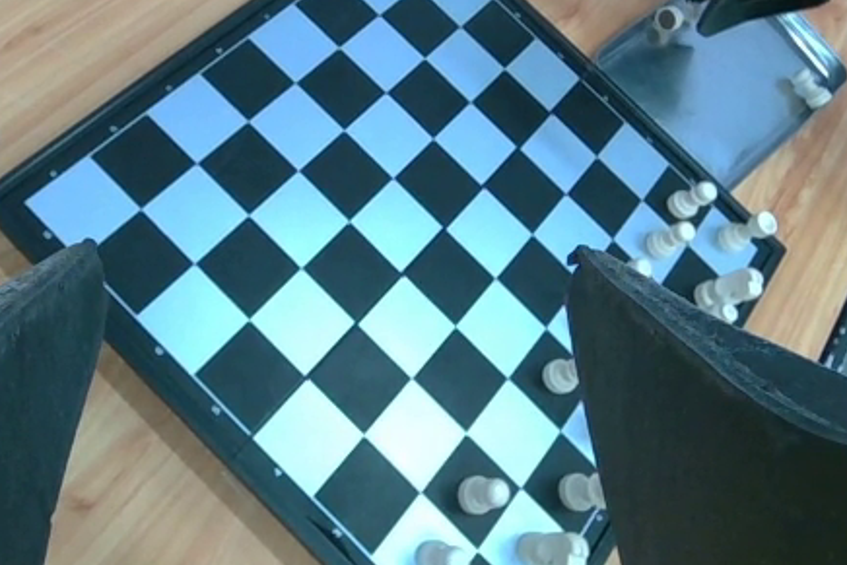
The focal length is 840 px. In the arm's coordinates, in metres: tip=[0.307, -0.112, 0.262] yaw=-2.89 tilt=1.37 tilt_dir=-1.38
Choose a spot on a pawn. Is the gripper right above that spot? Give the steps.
Pawn: at (445, 560)
Where the gripper would land: (187, 455)
Offset right in the image ≈ 0.106 m
Offset up in the image ≈ -0.042 m
Image right, in the arm's axes = (cos(yaw), sin(yaw)) = (cos(-2.89), sin(-2.89)) = (-0.969, -0.249)
Image up, in the arm's axes = (-sin(yaw), cos(yaw)) = (0.249, -0.969)
Move = offset right × image right + offset up × image up = 0.106 × (-0.969, -0.249) + (-0.042) × (0.249, -0.969) = (-0.113, 0.014) m
New position = tip + move = (0.307, -0.112) + (-0.113, 0.014) = (0.194, -0.098) m
Length of the move = √((-0.113)² + 0.014²) = 0.114 m
Lined up (within 0.02 m)? 0.114 ≥ 0.02, so no
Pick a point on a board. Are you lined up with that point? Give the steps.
Board: at (337, 191)
Where the gripper would land: (187, 455)
Offset right in the image ≈ 0.061 m
Offset up in the image ≈ 0.126 m
Image right, in the arm's axes = (cos(yaw), sin(yaw)) = (cos(-2.89), sin(-2.89)) = (-0.969, -0.249)
Image up, in the arm's axes = (-sin(yaw), cos(yaw)) = (0.249, -0.969)
Move = offset right × image right + offset up × image up = 0.061 × (-0.969, -0.249) + 0.126 × (0.249, -0.969) = (-0.028, -0.137) m
New position = tip + move = (0.307, -0.112) + (-0.028, -0.137) = (0.279, -0.249) m
Length of the move = √((-0.028)² + (-0.137)²) = 0.140 m
Lined up (within 0.02 m)? 0.140 ≥ 0.02, so no
